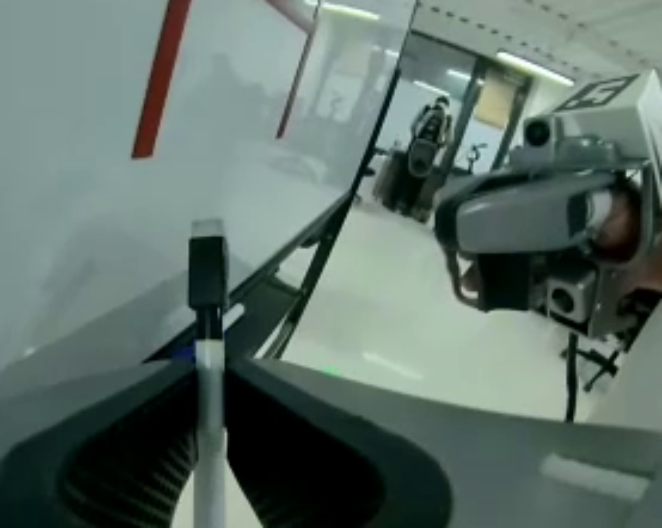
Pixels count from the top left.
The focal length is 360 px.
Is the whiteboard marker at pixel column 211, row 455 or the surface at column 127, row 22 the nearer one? surface at column 127, row 22
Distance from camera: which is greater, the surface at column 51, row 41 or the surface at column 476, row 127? surface at column 476, row 127
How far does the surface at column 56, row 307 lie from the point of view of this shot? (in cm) 10.1
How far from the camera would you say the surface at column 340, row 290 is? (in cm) 226.7
